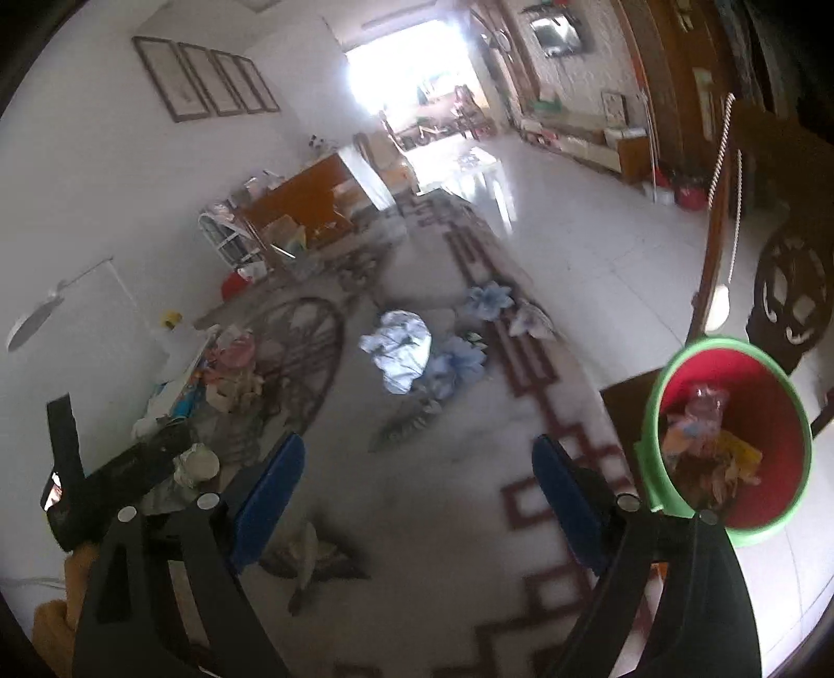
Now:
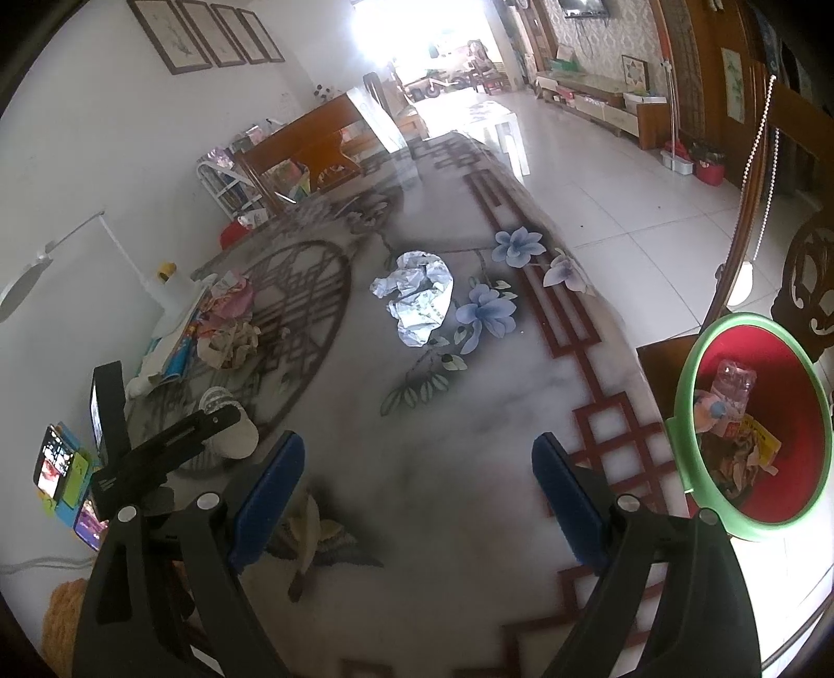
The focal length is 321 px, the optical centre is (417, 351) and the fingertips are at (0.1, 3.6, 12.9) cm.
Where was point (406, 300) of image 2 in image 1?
[390, 354]
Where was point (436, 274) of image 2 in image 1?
[414, 331]
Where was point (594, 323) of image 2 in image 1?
[553, 365]
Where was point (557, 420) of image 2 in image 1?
[518, 450]
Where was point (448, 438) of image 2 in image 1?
[426, 469]
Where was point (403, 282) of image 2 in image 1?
[387, 339]
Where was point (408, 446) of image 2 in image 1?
[392, 477]
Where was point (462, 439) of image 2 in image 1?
[437, 468]
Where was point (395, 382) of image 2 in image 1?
[381, 424]
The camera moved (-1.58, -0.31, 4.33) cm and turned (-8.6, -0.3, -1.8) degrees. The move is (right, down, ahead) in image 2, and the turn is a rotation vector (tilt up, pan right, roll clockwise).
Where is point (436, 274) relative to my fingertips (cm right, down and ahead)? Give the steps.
Same point in image 1: (414, 331)
Lens distortion: small
With the camera's turn undone = (414, 331) rotated by (8.6, 0.3, 1.8) degrees = (417, 282)
Disparity in x = 417 - 436 = -19 px
Pixels from centre = 417 - 417 = 0 px
Depth = (focal length * move right - pixels from centre * move ahead) / disparity = (321 * (-1.58) - 0 * 4.33) / (-19) = (-507.18 - 0) / (-19) = -507.18 / (-19) = 26.7 cm
Right of the camera: about 1.5 cm
Down from the camera: about -6.6 cm
Offset = (right, down, depth) - fingertips = (1.5, -6.6, 26.7) - (0.1, 3.6, 12.9) = (1.4, -10.2, 13.8) cm
Between the fingers? no
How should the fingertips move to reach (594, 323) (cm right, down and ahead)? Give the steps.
Same point in image 1: (553, 365)
Lens distortion: too large to triangulate
Depth by eye: about 22.1 cm
Right of the camera: about 13.7 cm
Down from the camera: about -2.2 cm
Offset = (right, down, depth) - fingertips = (13.7, -2.2, 22.1) - (0.1, 3.6, 12.9) = (13.6, -5.8, 9.2) cm
Between the fingers? no
